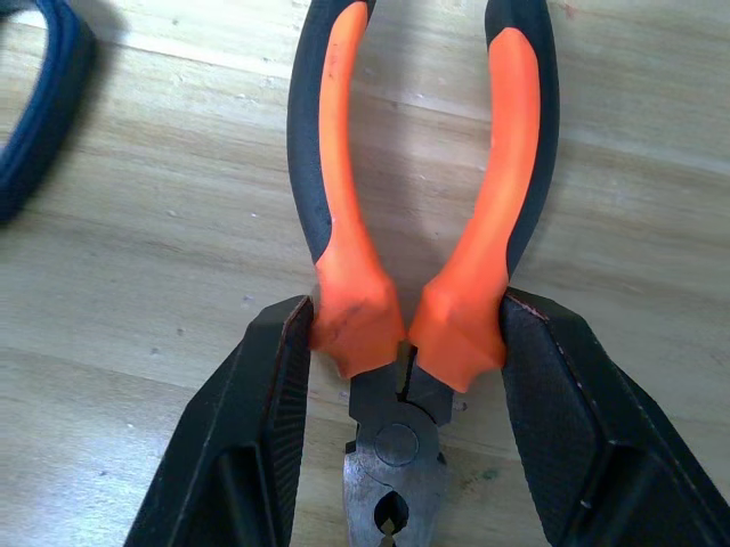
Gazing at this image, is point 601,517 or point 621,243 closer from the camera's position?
point 601,517

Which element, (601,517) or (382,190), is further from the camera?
(382,190)

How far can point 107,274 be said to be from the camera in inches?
4.33

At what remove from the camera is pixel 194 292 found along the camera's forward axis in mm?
110

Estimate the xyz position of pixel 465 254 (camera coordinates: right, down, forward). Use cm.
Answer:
(2.2, -0.4, 9.1)

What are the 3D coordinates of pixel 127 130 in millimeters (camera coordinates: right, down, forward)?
(-59, -36, 112)

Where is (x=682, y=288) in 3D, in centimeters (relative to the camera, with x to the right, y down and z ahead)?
(8.2, 0.4, 11.2)

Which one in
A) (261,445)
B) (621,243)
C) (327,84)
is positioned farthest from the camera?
(621,243)

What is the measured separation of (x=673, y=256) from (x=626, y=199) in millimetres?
19

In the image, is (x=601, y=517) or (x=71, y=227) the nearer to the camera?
(x=601, y=517)

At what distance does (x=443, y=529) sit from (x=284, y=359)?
62 mm

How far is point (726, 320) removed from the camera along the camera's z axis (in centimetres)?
11.1

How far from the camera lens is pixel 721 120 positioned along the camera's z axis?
11.4 centimetres

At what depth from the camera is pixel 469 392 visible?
4.08 inches

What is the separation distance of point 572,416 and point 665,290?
0.067 meters

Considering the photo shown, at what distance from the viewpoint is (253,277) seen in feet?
0.361

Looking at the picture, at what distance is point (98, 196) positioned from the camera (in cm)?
11.1

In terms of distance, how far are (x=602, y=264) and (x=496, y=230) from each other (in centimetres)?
4.0

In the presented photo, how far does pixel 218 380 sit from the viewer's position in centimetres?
7.0

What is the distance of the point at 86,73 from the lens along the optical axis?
11.1 centimetres

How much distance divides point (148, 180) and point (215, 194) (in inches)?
0.67

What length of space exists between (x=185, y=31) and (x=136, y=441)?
104mm

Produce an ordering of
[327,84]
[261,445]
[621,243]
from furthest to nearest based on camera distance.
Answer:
[621,243]
[327,84]
[261,445]
